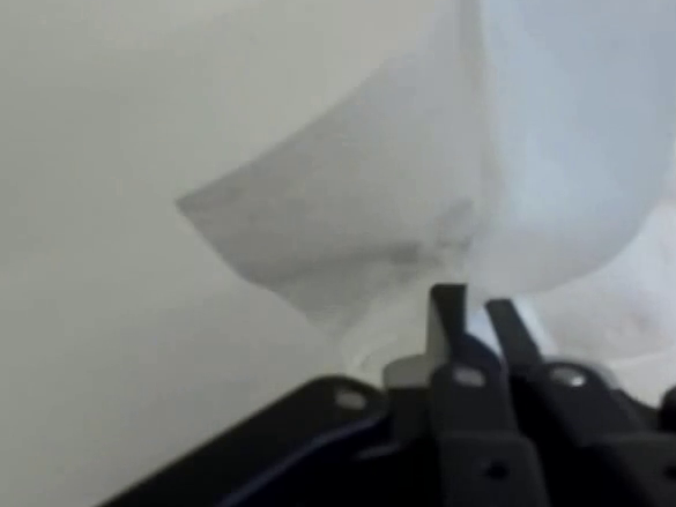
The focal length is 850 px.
Point (x=108, y=233) is it farther from camera than point (x=474, y=399)? (Y/N)
Y
Please report the distance between the lens and point (x=586, y=169). (in mm)
The camera sees point (x=586, y=169) at a depth of 169 millimeters.
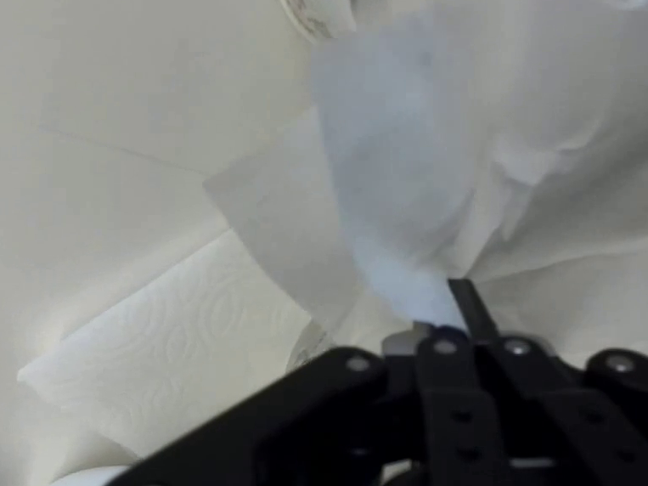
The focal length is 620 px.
Point (x=183, y=243) is it farther from camera than the napkin at pixel (x=545, y=138)? (Y/N)
Y
Please report the distance between the lens and point (x=595, y=421). (in mm)
The camera sees point (x=595, y=421) at a depth of 96 millimeters.
